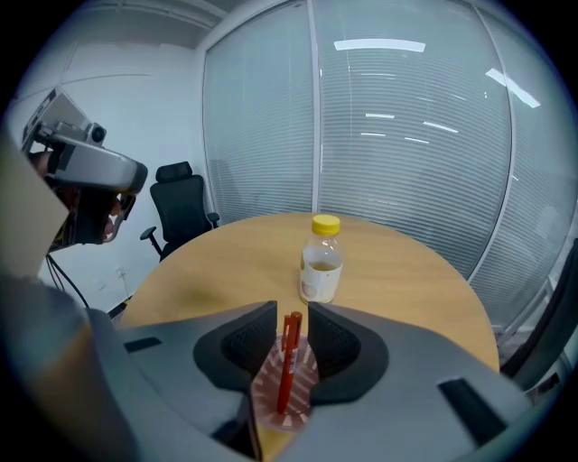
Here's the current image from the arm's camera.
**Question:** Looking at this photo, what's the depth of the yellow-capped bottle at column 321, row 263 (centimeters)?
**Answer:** 19.7

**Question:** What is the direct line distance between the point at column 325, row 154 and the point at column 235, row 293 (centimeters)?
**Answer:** 76.6

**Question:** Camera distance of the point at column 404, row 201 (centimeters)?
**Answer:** 57.6

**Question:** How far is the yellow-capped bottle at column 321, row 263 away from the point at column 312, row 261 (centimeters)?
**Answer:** 1.3

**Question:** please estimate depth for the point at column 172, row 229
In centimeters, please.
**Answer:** 107.3

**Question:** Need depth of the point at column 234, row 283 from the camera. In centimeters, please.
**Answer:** 30.8

